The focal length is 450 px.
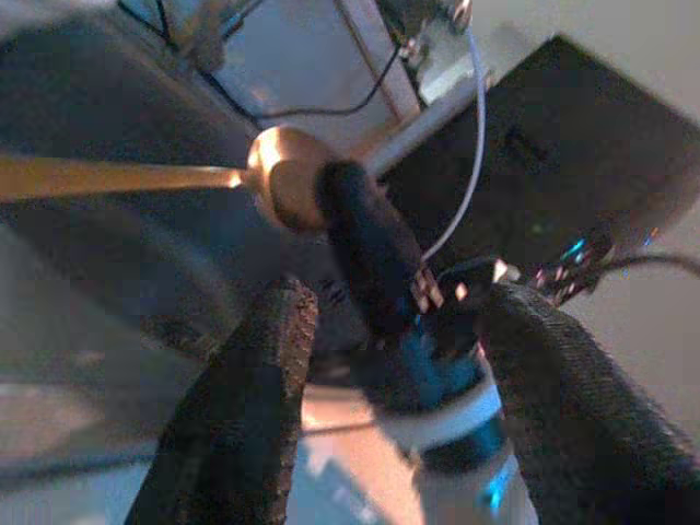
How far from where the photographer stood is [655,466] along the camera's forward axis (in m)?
0.056

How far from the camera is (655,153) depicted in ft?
1.752

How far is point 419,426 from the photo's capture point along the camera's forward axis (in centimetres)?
18.5

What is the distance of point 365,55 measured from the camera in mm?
626

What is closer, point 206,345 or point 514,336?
point 514,336

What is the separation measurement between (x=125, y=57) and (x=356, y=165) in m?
0.318

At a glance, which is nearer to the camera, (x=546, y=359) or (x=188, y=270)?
(x=546, y=359)

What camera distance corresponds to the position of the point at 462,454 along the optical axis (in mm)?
191

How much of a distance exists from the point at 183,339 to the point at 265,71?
0.363 m

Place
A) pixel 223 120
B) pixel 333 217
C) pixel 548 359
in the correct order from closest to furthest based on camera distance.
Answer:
pixel 548 359 < pixel 333 217 < pixel 223 120

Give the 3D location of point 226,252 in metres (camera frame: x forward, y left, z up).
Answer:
(0.592, 0.169, 0.016)

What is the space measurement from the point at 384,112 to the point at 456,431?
2.211ft

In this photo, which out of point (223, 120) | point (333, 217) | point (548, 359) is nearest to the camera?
point (548, 359)

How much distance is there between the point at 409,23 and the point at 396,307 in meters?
0.531

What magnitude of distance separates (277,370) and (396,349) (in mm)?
123

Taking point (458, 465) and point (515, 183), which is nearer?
point (458, 465)

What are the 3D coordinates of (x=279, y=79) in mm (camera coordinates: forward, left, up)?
(610, 102, 256)

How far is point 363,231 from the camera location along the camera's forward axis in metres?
0.179

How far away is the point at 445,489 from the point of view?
7.79 inches

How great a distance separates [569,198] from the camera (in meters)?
0.552

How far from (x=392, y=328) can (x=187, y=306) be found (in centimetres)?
41.8

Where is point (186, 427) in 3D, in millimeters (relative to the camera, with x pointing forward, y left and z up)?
(62, 24, -23)

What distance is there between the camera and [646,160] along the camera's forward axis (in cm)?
53.5
